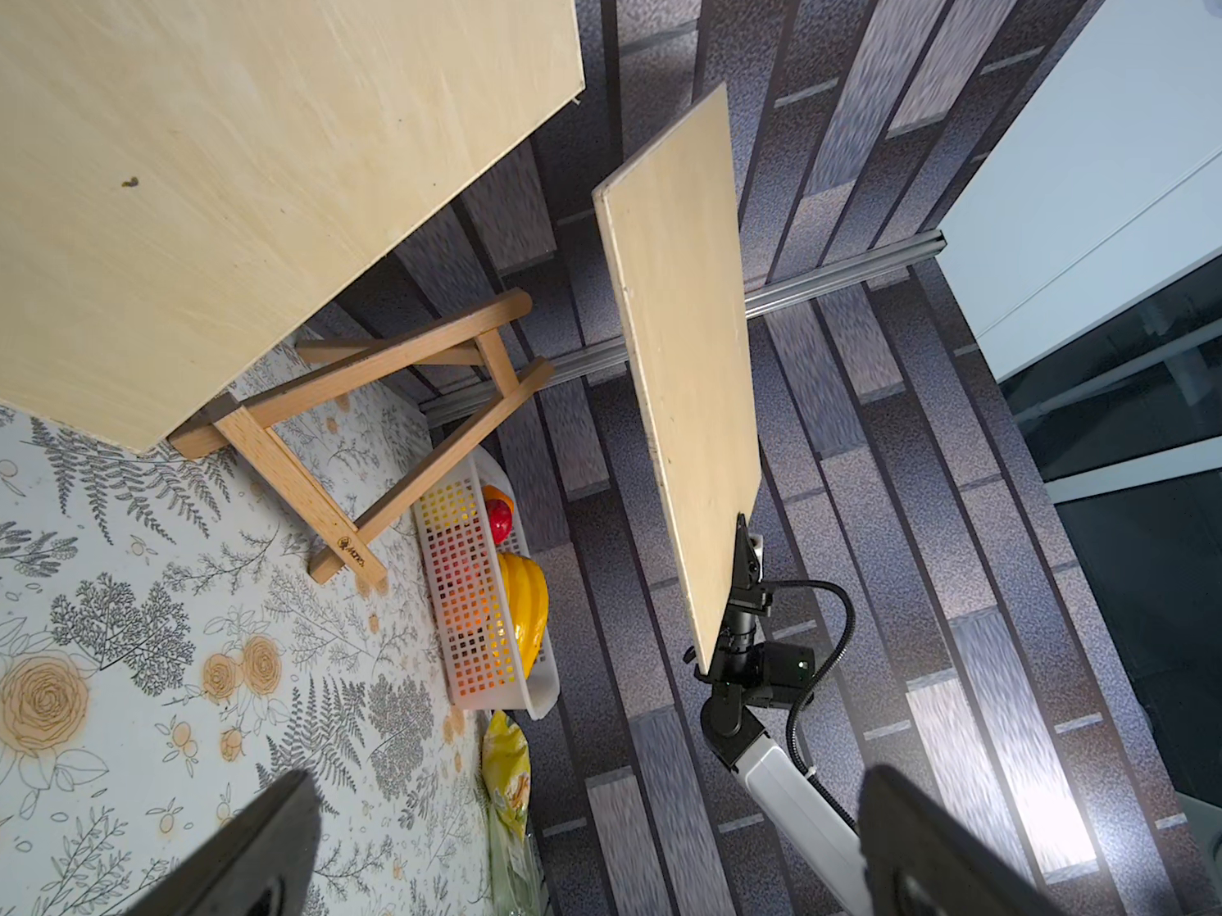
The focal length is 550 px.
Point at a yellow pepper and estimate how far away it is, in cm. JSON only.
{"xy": [522, 573], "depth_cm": 81.6}
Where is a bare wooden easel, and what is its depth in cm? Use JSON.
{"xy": [456, 342], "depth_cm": 44.3}
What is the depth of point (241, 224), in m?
0.231
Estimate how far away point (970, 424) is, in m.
0.904
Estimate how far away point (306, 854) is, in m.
0.098
